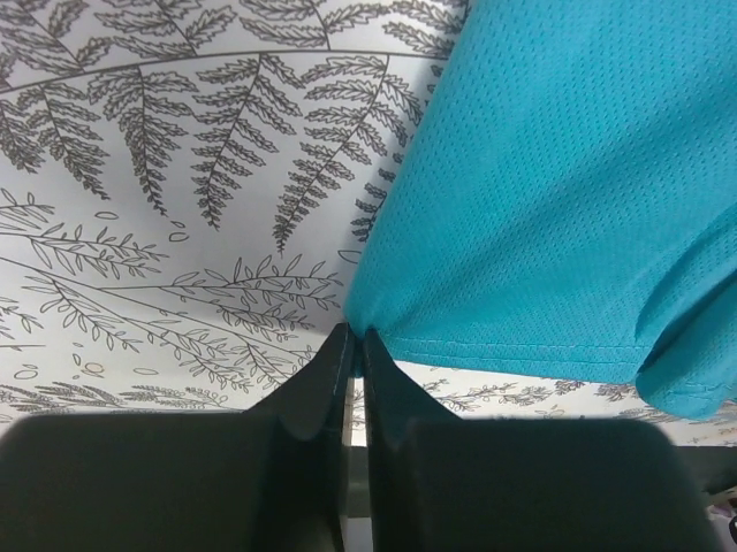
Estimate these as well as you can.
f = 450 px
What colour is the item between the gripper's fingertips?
Teal, or bright blue-green
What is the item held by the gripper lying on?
It is lying on a pale surface printed with fern and leaf drawings.
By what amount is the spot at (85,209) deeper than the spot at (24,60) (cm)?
About 2.5 cm.
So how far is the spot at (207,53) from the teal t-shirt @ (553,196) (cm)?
About 8.7 cm.
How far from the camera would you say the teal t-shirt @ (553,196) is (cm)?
About 11.6 cm.
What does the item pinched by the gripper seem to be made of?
It seems to be made of a soft, textured fabric.
